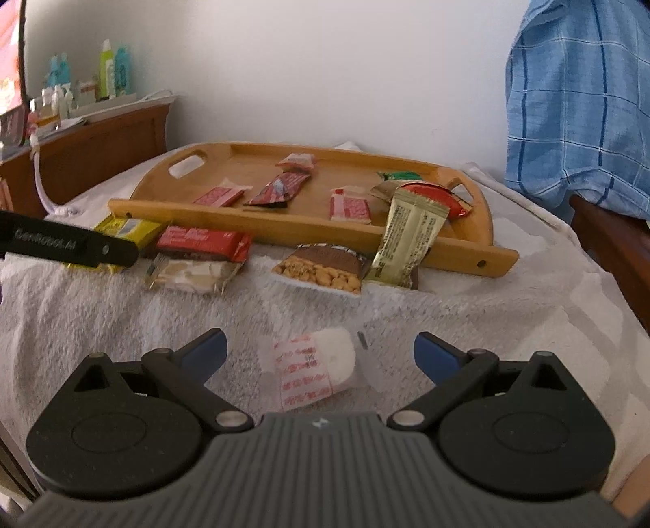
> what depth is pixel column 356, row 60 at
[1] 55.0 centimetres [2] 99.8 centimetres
1
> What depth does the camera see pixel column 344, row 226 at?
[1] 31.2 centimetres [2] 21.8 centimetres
2
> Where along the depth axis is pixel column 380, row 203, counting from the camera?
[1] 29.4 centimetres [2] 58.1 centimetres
1
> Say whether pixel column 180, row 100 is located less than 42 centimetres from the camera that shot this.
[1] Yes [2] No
2
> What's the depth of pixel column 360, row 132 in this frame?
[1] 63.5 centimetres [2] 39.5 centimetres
1
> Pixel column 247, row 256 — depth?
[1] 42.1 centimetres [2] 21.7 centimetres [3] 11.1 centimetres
2
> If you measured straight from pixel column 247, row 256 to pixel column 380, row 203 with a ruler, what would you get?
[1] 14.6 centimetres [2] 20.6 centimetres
1
